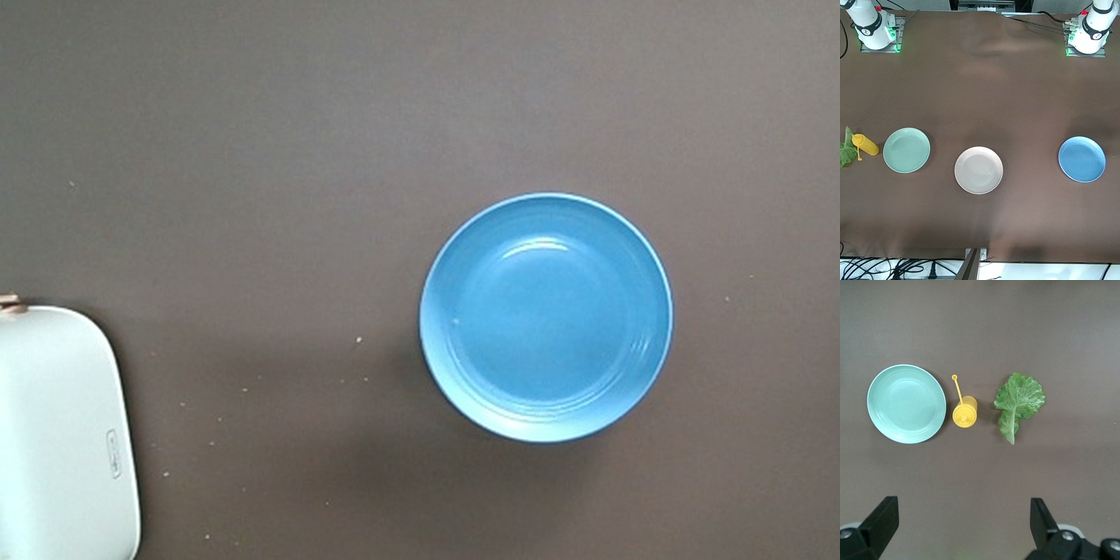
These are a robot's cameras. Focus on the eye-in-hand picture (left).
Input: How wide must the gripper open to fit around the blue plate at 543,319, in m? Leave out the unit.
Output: 0.199
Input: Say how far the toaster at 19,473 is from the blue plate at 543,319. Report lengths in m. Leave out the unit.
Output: 0.381
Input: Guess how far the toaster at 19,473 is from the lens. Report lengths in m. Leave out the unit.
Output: 0.426
